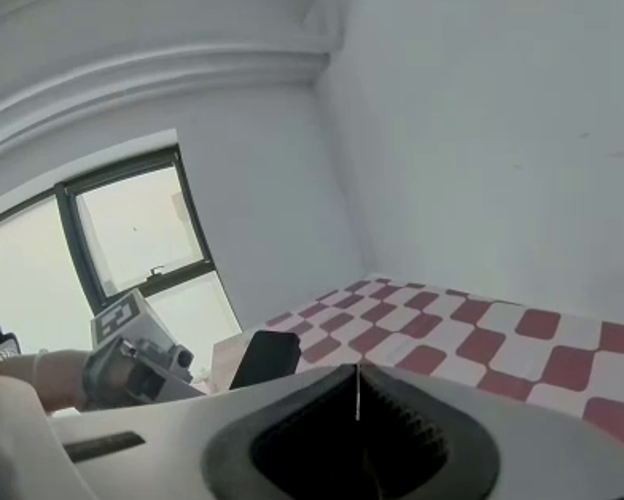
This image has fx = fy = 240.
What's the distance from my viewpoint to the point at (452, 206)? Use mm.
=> 1009 millimetres
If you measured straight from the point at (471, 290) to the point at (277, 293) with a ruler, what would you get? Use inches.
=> 48.1 inches
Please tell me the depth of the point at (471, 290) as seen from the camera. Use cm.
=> 105.6 centimetres
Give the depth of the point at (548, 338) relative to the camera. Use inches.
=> 10.1 inches
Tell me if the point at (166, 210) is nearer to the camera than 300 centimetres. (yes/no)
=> yes
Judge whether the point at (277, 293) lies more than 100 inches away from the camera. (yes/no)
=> no
